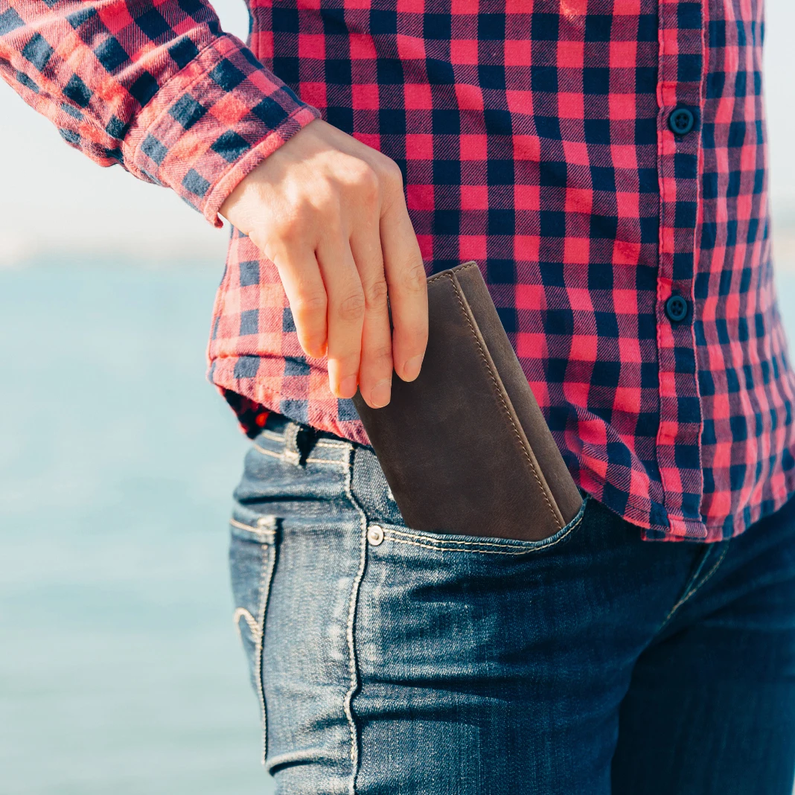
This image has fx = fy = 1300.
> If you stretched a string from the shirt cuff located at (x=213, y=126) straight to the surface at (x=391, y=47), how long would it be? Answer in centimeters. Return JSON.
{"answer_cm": 13.3}
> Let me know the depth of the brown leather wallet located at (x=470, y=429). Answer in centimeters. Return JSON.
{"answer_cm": 73.8}
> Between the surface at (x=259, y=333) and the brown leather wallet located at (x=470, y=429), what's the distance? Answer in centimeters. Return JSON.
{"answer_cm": 14.3}
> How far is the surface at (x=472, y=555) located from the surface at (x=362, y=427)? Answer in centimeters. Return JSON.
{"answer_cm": 9.7}
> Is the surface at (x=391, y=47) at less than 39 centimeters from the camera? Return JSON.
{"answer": false}
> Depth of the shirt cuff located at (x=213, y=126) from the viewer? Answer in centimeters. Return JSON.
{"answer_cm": 68.0}
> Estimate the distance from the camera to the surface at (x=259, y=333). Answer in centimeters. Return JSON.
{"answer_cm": 78.1}
